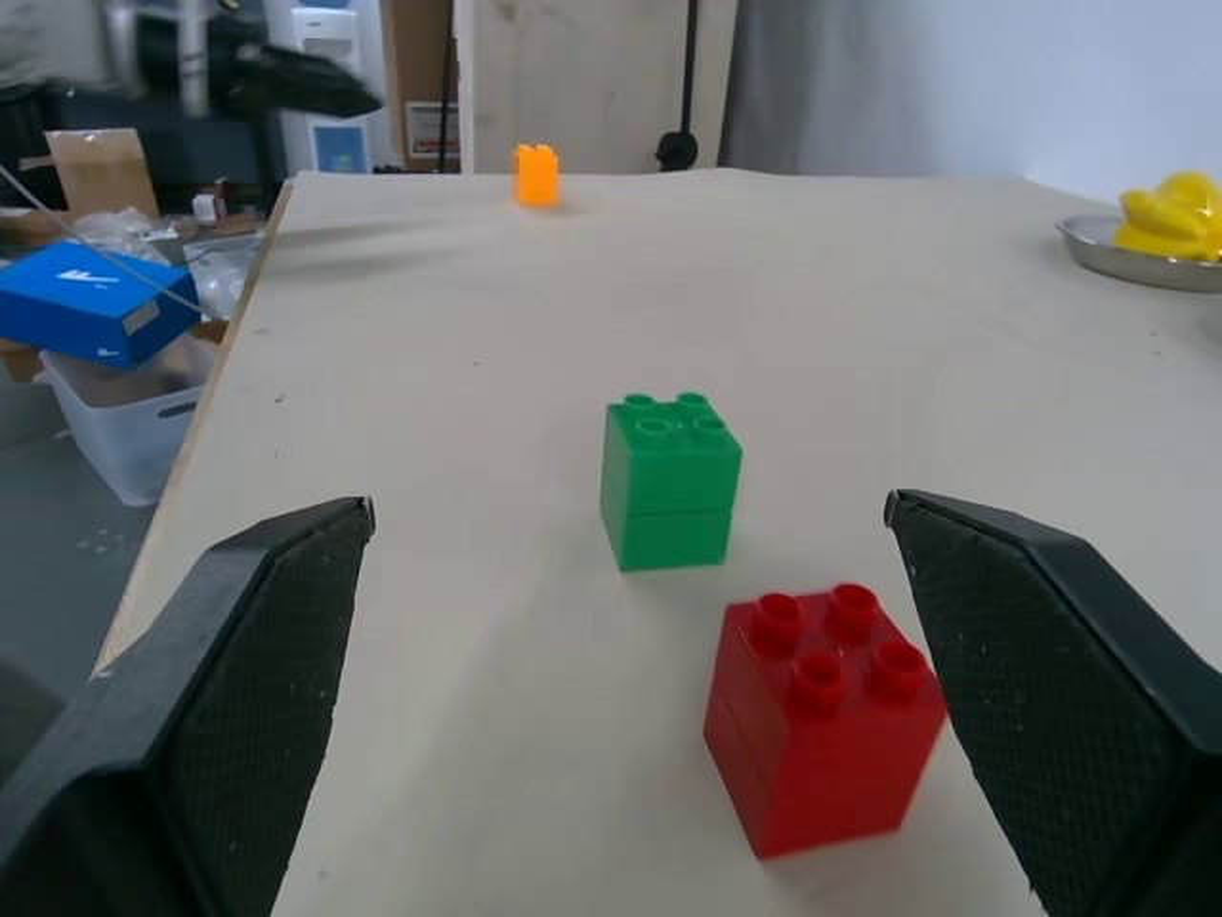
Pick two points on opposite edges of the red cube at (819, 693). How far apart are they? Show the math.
Physical size ≈ 4.8 cm
Endpoints: (798, 596), (850, 837)
Apparent size = √((850 - 798)² + (837 - 596)²) = 247 px
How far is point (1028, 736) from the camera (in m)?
0.07
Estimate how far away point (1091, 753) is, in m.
0.06
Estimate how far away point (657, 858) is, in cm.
14.3
